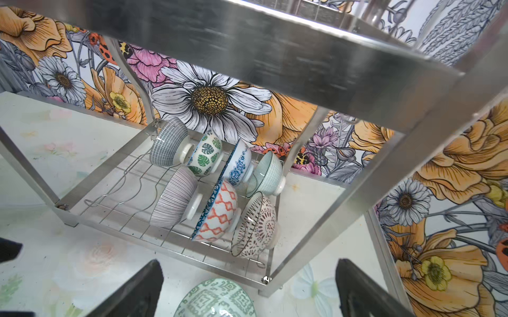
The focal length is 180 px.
- gripper advance to level with the green-patterned bowl at [217, 299]: 11 cm
- side shift to align with the green-patterned bowl at [217, 299]: 5 cm left
